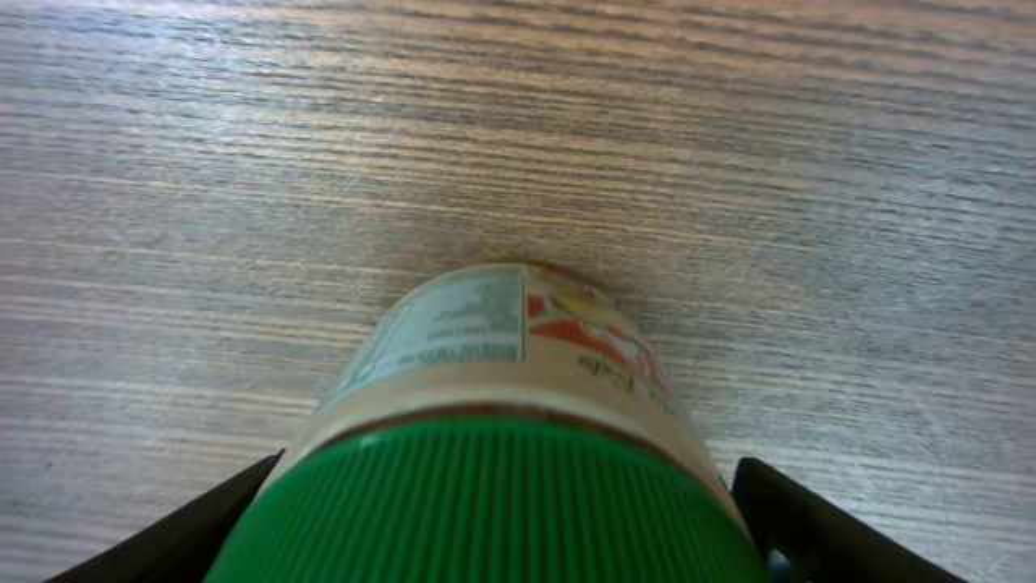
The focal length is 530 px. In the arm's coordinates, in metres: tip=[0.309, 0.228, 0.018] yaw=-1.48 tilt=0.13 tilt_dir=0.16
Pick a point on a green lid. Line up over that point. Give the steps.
Green lid: pixel (488, 499)
Where the gripper would land: (514, 402)
Offset right in the image ≈ -0.002 m
Offset up in the image ≈ 0.025 m (measured parallel to the ground, though from here the point appears below the landing spot)
Image right, in the arm's axes = (cos(yaw), sin(yaw)) = (cos(-1.48), sin(-1.48)) = (0.091, -0.996)
Image up, in the arm's axes = (-sin(yaw), cos(yaw)) = (0.996, 0.091)
Move = offset right × image right + offset up × image up = -0.002 × (0.091, -0.996) + 0.025 × (0.996, 0.091) = (0.025, 0.004) m
Target = tip + move = (0.309, 0.228) + (0.025, 0.004) = (0.334, 0.232) m
Length of the move = √(0.025² + 0.004²) = 0.025 m
Lined up already (within 0.02 m)? 0.025 ≥ 0.02, so no
